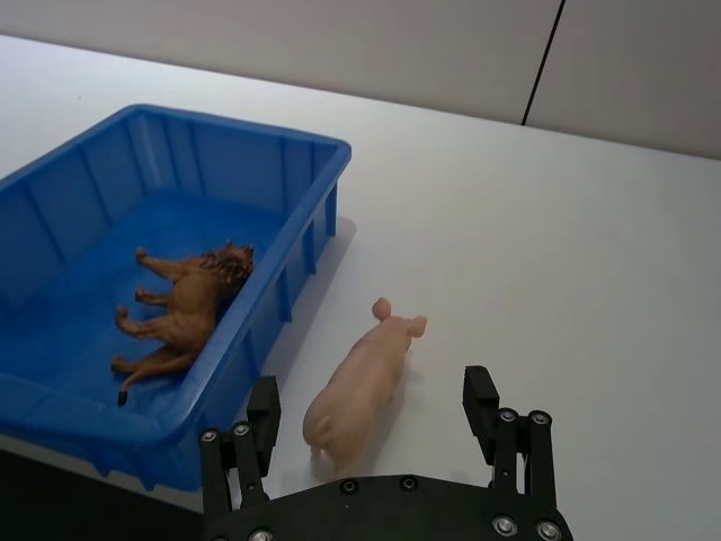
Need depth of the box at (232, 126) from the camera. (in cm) It's roughly 32.8 centimetres from the lens.
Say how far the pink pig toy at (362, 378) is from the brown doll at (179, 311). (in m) Looks like 0.116 metres.
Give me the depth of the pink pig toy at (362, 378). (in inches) It's about 8.0 inches away.
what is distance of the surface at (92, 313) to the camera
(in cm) Its depth is about 27.6 centimetres.
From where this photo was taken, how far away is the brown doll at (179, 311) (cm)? About 25.0 centimetres.
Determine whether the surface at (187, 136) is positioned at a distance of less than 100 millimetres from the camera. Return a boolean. False
